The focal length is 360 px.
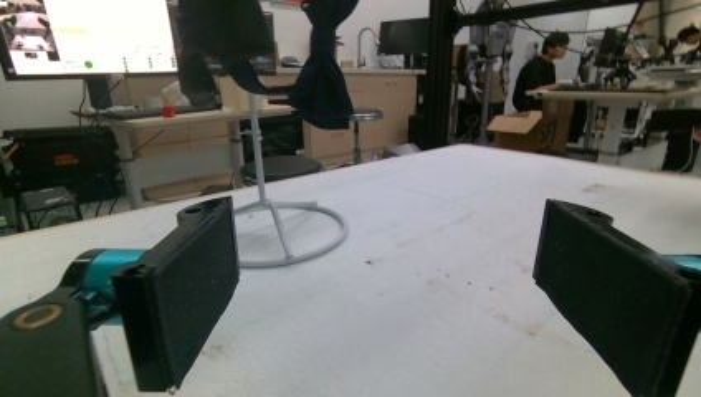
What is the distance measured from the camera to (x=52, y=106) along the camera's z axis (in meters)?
2.39

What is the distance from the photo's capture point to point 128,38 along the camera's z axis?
1452 mm

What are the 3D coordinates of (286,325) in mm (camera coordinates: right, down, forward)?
(-37, 74, 209)

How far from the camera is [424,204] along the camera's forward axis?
40.4cm

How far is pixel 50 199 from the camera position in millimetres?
1396

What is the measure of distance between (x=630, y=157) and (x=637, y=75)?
0.44 meters

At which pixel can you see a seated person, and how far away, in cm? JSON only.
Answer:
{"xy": [541, 70], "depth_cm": 343.1}

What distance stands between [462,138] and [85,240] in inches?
150.86

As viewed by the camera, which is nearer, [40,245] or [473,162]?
[40,245]

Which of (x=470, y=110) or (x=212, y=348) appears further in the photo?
(x=470, y=110)

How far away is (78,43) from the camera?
1.33 metres

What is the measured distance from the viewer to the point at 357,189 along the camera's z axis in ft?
1.51

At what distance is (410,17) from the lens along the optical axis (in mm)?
3895

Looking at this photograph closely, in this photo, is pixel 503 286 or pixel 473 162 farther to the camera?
pixel 473 162

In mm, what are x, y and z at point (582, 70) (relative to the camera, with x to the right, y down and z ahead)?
(2486, -1373, 3816)

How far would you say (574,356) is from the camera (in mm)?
183

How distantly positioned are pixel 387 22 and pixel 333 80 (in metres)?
3.79

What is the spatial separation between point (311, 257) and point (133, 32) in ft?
5.34
